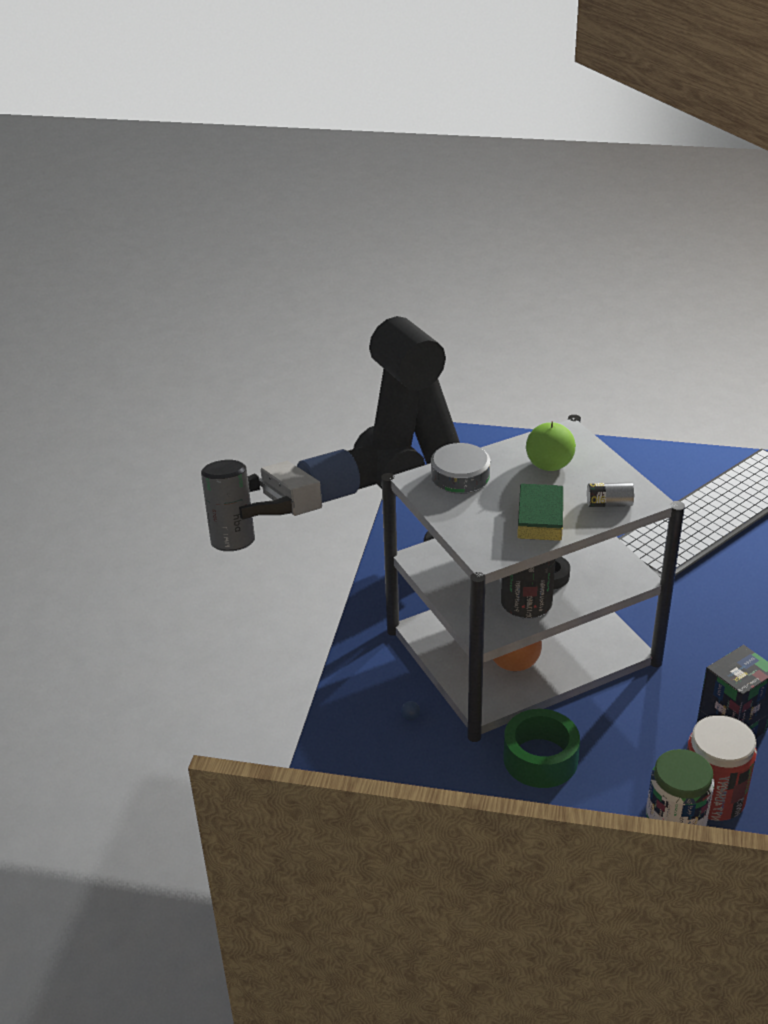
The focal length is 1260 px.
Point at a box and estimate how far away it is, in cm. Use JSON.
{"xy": [737, 689], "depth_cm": 172.4}
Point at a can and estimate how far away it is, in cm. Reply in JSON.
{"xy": [460, 468], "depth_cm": 178.6}
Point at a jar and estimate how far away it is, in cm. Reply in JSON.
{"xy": [680, 788], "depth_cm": 158.2}
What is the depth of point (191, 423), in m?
4.121
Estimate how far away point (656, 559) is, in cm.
212.0
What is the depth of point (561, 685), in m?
1.886
